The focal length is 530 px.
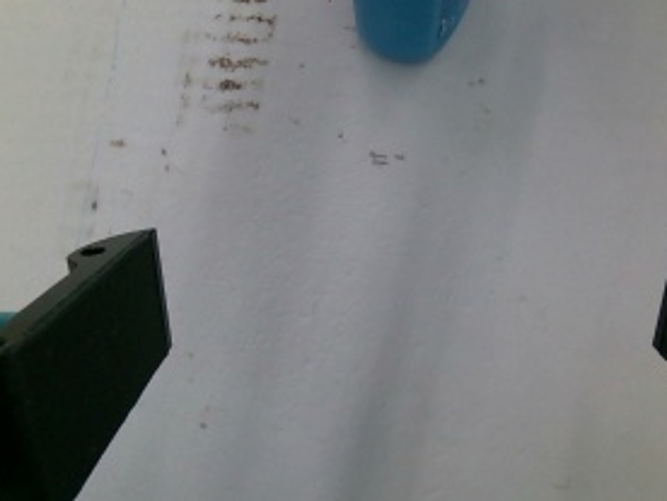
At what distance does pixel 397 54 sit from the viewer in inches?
9.37

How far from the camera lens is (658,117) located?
23.2 cm

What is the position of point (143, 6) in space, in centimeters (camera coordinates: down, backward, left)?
(-12.2, -26.3, 9.4)

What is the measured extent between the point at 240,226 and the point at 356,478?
4.92 inches

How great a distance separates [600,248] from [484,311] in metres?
0.060

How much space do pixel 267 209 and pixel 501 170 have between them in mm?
110

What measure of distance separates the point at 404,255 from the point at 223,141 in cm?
10.2

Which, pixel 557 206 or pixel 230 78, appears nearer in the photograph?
pixel 557 206

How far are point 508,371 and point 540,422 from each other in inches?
1.01

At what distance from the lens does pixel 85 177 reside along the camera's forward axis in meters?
0.259

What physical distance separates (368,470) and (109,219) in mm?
167

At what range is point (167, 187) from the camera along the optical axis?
0.254 m

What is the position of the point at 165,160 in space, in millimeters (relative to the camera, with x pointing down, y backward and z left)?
(-43, -255, 80)

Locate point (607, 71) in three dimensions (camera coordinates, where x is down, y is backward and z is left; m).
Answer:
(-0.084, -0.236, -0.129)

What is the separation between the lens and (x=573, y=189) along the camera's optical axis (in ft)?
0.765

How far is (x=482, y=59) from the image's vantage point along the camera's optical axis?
0.243 m

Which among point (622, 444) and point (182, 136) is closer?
point (622, 444)

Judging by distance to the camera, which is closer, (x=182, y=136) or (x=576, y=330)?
(x=576, y=330)

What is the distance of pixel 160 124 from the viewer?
0.843ft

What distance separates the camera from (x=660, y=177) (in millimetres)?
229

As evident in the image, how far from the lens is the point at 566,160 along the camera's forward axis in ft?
0.770
